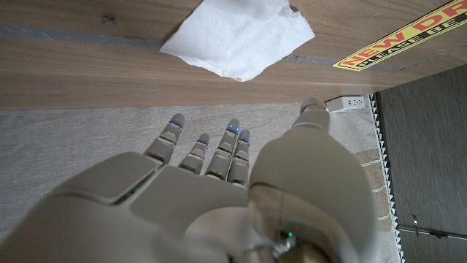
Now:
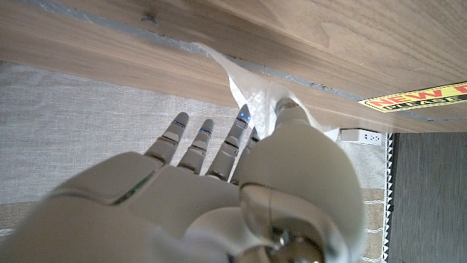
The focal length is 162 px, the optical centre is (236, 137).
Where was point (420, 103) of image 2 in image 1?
[388, 52]
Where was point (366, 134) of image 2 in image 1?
[349, 99]
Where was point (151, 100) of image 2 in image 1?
[134, 116]
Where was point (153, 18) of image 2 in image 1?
[113, 19]
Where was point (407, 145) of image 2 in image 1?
[389, 101]
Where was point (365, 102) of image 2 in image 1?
[339, 64]
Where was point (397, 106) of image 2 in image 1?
[368, 61]
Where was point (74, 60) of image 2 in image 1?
[43, 90]
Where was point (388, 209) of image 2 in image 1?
[386, 166]
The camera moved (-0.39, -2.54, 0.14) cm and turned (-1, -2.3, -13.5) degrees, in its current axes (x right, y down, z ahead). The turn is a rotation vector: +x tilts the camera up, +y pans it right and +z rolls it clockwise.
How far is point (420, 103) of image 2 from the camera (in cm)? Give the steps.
In image 1: (388, 52)
Lens distortion: small, but non-square pixels can throw off triangulation
Depth by eye: about 29.4 cm
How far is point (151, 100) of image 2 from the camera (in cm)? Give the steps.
In image 1: (134, 116)
Lens distortion: small
Without the rotation = (134, 116) rotated by (1, 2.3, 13.5) degrees = (150, 92)
Parallax in y = 92 - 100 = -8 px, too small to triangulate
Depth by eye: about 42.1 cm
